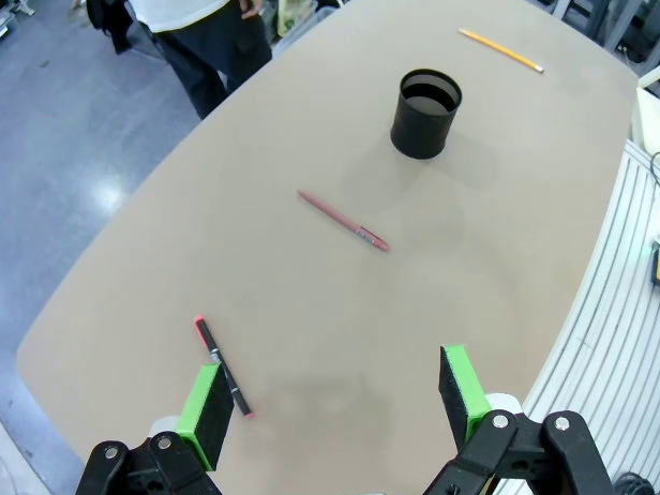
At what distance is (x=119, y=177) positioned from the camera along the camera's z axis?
5.418 feet

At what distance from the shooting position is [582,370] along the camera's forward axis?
0.549 metres

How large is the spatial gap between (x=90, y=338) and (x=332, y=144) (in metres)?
0.440

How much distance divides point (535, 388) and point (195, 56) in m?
1.331

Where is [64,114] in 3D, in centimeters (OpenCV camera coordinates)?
(-157.2, -80.3, 184.0)

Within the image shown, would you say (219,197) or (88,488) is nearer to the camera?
(88,488)

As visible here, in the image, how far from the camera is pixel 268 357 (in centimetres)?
44.6

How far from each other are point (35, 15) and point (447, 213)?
4.039m

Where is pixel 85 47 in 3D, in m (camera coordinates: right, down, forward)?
(-1.693, -1.398, 2.067)

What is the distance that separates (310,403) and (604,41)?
2.747 metres

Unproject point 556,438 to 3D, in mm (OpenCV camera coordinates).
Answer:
(58, 49, 80)

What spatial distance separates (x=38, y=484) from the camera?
1.140 m

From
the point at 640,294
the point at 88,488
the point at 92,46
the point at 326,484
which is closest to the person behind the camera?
the point at 88,488

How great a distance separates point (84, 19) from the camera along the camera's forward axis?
221.5cm

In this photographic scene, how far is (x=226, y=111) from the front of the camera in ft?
1.893

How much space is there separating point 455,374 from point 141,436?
0.447 meters

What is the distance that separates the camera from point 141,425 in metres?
0.414

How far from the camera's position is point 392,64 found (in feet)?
1.994

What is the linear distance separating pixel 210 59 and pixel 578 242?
1076 mm

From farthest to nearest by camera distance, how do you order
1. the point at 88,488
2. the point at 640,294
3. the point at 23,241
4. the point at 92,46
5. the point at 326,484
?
the point at 92,46 > the point at 23,241 > the point at 640,294 > the point at 326,484 > the point at 88,488

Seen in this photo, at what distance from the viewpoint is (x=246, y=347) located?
1.477 ft

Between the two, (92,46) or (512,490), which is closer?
(512,490)

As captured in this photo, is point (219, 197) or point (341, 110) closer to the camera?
point (219, 197)
